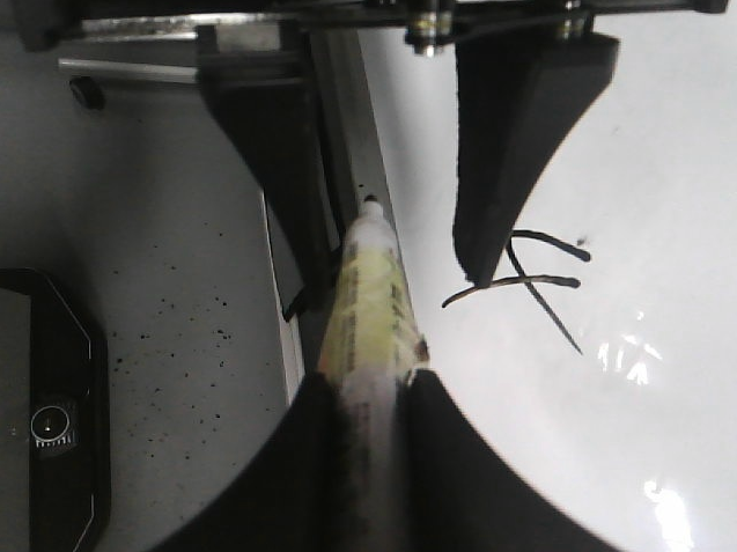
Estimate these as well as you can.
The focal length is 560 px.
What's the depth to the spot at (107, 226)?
About 42.0 inches
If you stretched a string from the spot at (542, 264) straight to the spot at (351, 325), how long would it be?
About 6.8 inches
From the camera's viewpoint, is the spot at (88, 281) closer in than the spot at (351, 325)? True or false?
False
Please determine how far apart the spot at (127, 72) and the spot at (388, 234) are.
About 45.8 inches
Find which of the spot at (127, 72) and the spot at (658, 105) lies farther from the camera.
The spot at (127, 72)
